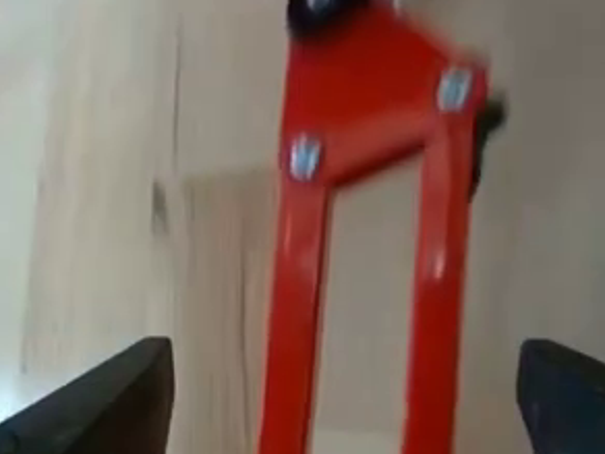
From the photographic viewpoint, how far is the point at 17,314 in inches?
8.54

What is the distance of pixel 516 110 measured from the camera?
17.2 centimetres

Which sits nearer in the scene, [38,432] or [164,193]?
[38,432]

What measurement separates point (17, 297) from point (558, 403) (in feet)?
0.595

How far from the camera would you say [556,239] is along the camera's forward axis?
160 millimetres

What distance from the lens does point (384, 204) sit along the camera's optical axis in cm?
17.9

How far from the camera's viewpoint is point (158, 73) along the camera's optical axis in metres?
0.220

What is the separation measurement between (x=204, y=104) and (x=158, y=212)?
0.119 feet

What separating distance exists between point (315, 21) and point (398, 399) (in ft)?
0.296

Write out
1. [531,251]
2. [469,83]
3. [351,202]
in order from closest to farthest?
[469,83] → [531,251] → [351,202]

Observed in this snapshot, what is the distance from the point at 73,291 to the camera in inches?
8.28

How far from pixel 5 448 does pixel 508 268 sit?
0.126 meters

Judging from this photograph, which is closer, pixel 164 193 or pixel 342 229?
pixel 342 229

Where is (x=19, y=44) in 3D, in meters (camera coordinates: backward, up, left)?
(-0.249, 0.068, 0.106)

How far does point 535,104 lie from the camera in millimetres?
171

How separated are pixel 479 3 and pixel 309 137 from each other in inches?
3.27

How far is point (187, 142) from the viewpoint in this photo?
0.209 meters

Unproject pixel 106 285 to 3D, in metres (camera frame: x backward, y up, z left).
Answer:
(-0.206, -0.018, 0.061)

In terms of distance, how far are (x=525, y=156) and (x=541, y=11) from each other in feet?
0.130

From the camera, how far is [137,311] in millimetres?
199

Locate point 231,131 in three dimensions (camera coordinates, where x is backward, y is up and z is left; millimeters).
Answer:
(-203, 29, 22)

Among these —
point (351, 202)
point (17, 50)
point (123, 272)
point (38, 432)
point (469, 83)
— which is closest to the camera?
point (38, 432)

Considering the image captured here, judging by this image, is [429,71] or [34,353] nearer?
[429,71]
